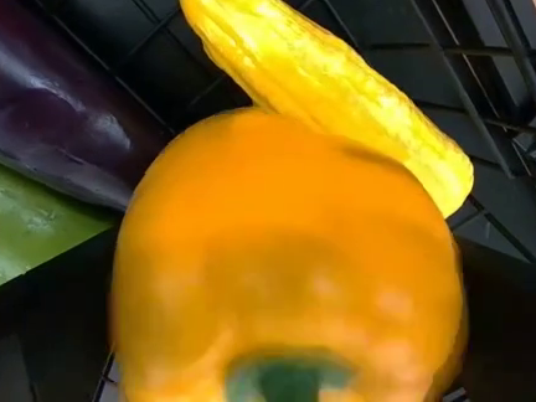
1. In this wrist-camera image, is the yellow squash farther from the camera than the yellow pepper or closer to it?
farther
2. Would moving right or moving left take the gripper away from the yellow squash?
left
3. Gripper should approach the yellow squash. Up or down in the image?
up
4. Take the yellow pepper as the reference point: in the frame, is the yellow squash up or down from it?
up
